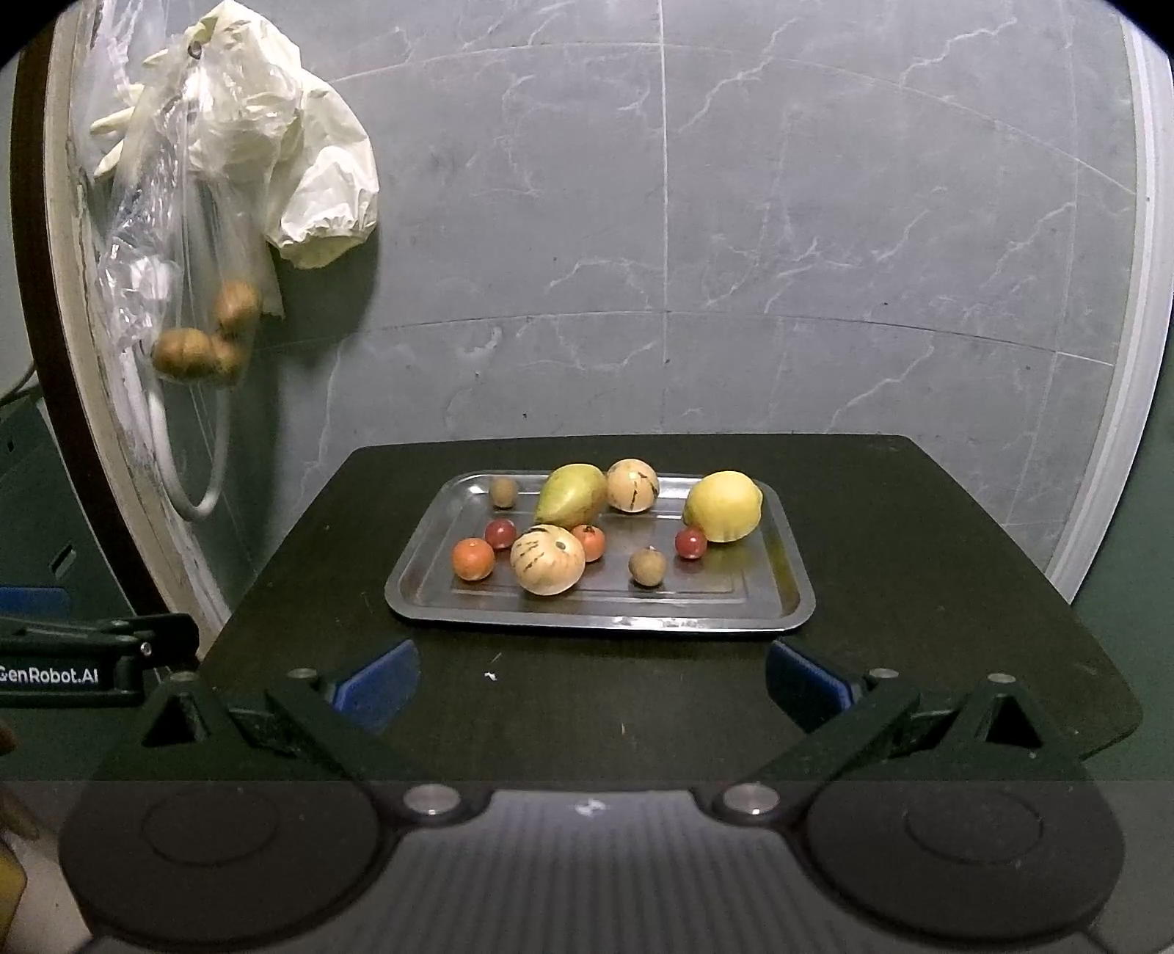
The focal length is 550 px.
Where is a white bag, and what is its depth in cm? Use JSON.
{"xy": [309, 191], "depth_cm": 43.0}
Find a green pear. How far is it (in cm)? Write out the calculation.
Location: (571, 494)
Edge pixels: (541, 489), (607, 503)
Span in the image = sqrt((607 - 541)^2 + (503 - 489)^2) = 67 px
Actual span: about 5.6 cm
Depth = focal length * actual span / span in the image = 550 * 5.6 / 67 = 46.0 cm
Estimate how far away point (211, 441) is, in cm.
64.9
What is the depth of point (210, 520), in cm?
66.5
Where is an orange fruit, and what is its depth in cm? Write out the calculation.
Location: (474, 558)
Edge pixels: (473, 538), (473, 583)
Span in the image = 583 - 538 = 45 px
Actual span: about 3.4 cm
Depth = focal length * actual span / span in the image = 550 * 3.4 / 45 = 41.6 cm
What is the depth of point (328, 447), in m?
0.66
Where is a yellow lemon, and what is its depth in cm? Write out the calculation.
Location: (723, 507)
Edge pixels: (694, 485), (755, 528)
Span in the image = sqrt((755 - 694)^2 + (528 - 485)^2) = 75 px
Actual span: about 6.0 cm
Depth = focal length * actual span / span in the image = 550 * 6.0 / 75 = 44.0 cm
